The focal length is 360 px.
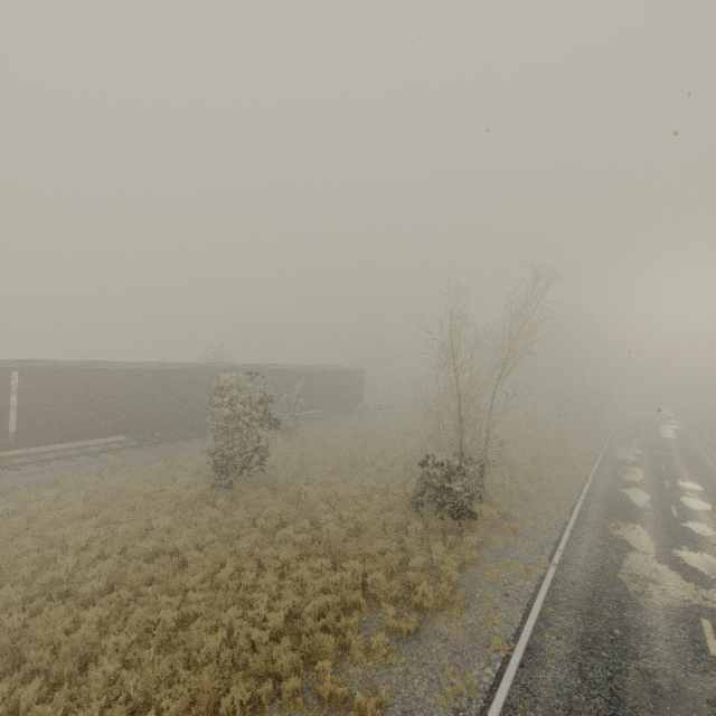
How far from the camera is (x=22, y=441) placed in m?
16.2

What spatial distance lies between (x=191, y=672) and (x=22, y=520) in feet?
32.9

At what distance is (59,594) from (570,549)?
16100mm

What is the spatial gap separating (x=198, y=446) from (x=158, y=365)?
18.2 ft

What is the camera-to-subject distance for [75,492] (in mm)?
14984

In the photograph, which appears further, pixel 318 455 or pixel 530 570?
pixel 318 455

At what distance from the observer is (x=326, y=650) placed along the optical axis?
7836mm

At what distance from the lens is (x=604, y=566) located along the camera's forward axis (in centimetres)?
1196

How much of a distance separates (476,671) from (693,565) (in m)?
9.91

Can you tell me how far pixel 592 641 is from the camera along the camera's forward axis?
8641mm

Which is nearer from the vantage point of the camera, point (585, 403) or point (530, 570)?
point (530, 570)

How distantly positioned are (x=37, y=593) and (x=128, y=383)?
39.1ft

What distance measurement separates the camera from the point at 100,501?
14.6 m

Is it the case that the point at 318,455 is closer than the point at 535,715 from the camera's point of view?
No

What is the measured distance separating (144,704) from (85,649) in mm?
1815

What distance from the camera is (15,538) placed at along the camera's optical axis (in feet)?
38.1

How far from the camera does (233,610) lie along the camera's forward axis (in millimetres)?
8781

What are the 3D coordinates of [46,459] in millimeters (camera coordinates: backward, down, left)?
(-17641, 4989, 15353)

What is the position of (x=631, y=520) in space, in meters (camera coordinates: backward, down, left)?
(-15.69, 7.13, -11.99)

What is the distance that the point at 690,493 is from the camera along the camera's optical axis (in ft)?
64.5

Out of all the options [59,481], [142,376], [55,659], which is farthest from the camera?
[142,376]

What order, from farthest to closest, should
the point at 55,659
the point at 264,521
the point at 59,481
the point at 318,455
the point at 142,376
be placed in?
the point at 318,455 → the point at 142,376 → the point at 59,481 → the point at 264,521 → the point at 55,659
